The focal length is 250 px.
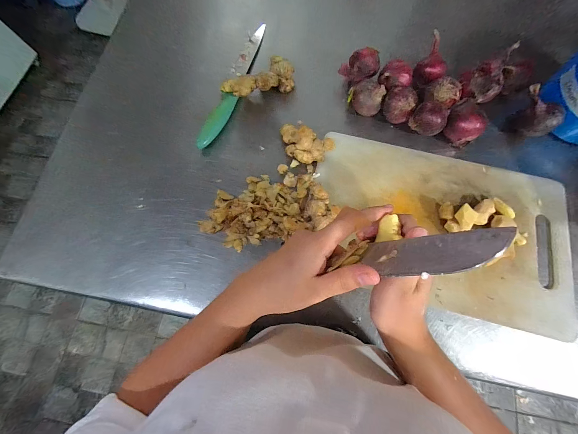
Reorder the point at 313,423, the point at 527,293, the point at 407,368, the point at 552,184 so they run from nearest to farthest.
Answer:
the point at 313,423 < the point at 407,368 < the point at 527,293 < the point at 552,184

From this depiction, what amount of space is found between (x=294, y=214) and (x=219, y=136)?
20.3 cm

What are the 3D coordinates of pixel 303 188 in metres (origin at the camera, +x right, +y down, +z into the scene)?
(0.024, -0.048, 0.413)

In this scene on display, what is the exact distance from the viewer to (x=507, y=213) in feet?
1.236

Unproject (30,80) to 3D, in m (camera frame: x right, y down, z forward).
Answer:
(-1.856, -0.977, 1.771)

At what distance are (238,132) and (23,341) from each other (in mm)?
1707

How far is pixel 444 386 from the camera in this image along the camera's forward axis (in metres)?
0.223

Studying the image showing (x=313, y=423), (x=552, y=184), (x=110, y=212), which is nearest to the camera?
(x=313, y=423)

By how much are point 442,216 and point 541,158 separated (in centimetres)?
24.0

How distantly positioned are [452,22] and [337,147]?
1232mm

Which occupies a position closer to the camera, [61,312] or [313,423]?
[313,423]

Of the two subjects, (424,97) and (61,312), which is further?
(61,312)

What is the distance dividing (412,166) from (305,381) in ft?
1.207

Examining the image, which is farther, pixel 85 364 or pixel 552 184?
pixel 85 364

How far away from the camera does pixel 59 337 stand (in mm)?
1328

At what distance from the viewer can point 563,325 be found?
1.124 feet

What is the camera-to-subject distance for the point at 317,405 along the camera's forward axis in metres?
0.163

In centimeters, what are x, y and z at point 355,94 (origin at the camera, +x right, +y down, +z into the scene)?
(11.6, -21.5, 43.3)

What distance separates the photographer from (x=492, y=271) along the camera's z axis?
36.5 cm

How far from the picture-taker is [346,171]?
1.366 ft

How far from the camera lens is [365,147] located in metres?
0.417

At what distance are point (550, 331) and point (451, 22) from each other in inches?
53.70

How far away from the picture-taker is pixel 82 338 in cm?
122.8
